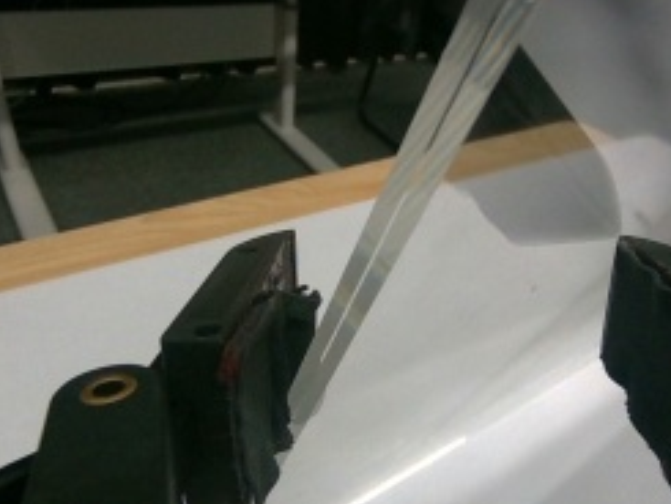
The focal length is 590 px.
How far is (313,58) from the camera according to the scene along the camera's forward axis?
2.35m

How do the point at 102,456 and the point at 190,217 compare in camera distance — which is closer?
the point at 102,456

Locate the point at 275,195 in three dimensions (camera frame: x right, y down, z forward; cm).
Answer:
(-4.3, -4.1, 44.6)

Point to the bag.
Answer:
(532, 206)

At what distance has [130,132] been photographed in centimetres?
185.0

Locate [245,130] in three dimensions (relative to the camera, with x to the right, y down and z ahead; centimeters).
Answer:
(-28.4, -39.0, 194.5)

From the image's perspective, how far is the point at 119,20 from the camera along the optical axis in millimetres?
1578

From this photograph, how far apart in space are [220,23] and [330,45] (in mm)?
722

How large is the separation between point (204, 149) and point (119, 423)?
1.81 meters

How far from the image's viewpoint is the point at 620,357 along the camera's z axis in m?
0.10

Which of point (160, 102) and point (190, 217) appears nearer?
point (190, 217)

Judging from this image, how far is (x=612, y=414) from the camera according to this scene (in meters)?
0.28

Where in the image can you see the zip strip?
[423, 152]

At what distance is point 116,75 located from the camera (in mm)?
2047

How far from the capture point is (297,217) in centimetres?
39.4

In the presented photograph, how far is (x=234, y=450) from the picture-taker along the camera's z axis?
7.6 cm

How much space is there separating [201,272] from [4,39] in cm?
141.6

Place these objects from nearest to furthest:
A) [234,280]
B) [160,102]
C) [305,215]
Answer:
1. [234,280]
2. [305,215]
3. [160,102]

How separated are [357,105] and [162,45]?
767 millimetres
